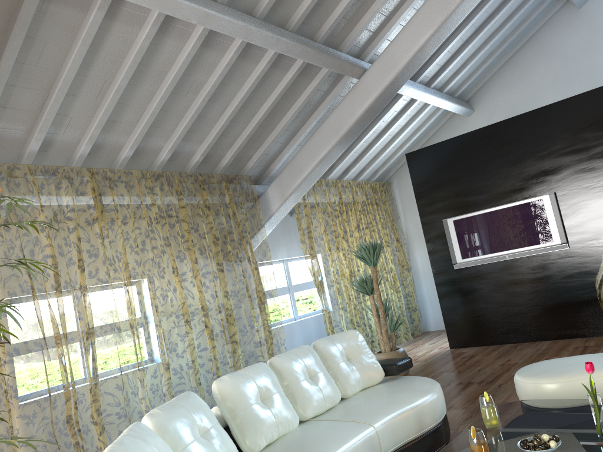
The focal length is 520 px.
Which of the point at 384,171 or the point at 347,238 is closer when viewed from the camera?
the point at 384,171

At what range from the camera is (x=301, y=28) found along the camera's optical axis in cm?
481

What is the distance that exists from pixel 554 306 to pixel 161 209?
7151mm

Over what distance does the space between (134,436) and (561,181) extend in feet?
17.5

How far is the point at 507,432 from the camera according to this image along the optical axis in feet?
8.33

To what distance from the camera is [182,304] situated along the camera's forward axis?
44.8 ft

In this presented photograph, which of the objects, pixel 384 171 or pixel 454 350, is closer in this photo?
pixel 454 350

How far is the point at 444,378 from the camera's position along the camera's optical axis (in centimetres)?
519

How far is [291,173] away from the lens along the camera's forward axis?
20.0 ft

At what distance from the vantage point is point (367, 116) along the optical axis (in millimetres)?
5606

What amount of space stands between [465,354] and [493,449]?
3.95 m

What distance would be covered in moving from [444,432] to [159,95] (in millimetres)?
3420

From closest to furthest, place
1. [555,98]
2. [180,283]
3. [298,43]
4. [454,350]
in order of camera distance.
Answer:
[298,43] → [454,350] → [555,98] → [180,283]

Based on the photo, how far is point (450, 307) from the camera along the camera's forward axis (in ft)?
21.8

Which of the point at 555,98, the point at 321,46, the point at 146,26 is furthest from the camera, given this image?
the point at 555,98

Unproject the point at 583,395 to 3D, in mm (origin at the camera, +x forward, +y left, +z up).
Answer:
(3092, -1672, -1006)

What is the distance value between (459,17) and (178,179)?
6623 millimetres

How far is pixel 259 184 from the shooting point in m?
6.67

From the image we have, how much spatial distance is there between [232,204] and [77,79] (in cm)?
1198

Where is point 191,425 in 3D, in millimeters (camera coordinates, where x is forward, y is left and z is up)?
(2460, 520, -939)

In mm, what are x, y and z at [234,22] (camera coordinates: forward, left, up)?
(3952, 506, 1544)

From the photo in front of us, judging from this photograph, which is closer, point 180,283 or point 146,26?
point 146,26

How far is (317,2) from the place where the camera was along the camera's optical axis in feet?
15.2
